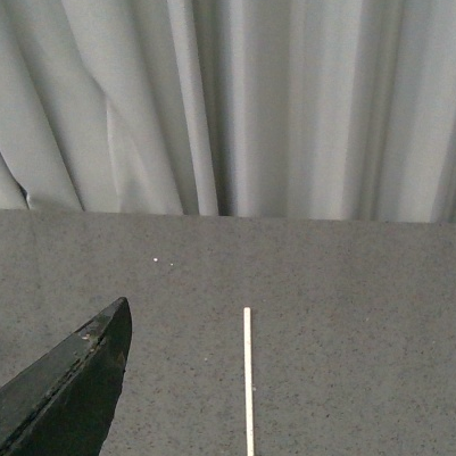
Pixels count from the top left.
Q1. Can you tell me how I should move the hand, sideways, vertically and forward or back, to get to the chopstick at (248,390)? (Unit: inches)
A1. To get to the chopstick at (248,390): 1.2 inches left, 11.0 inches down and 7.8 inches forward.

